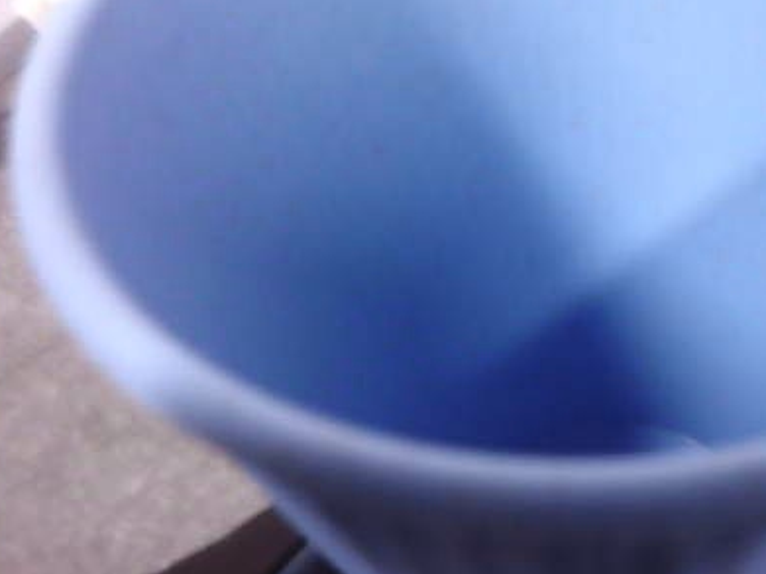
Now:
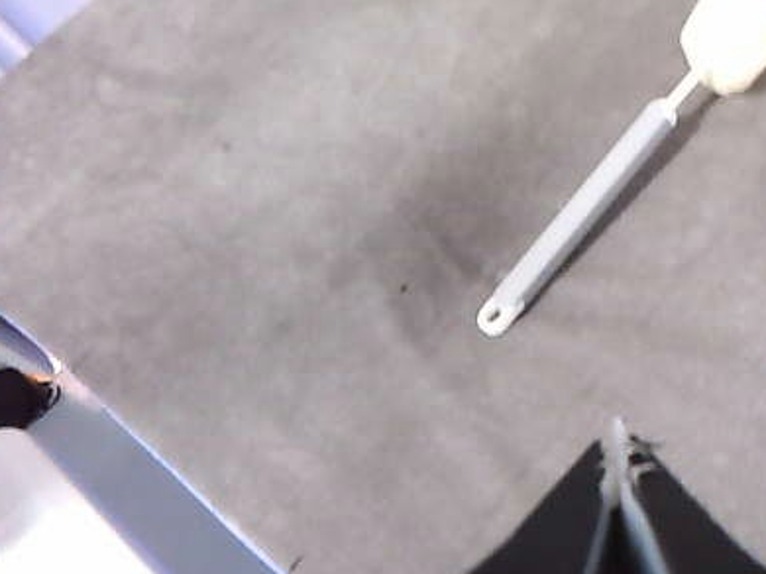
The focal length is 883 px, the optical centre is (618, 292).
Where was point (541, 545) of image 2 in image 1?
on the gripper
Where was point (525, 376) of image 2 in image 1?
out of view
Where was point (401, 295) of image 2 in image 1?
out of view
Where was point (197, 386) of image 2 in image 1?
out of view
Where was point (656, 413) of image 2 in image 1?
out of view
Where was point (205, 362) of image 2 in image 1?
out of view
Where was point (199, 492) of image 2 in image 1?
out of view
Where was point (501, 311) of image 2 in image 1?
out of view
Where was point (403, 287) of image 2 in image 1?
out of view
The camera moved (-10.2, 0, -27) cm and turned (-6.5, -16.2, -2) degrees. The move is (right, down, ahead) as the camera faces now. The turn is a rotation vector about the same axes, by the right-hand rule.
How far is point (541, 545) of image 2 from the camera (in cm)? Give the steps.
In image 1: it moves with the camera, so can't triangulate
Estimated depth ~ 9.6 cm
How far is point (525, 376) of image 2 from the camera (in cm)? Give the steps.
In image 1: out of view, so can't triangulate
Estimated depth ~ 46.2 cm
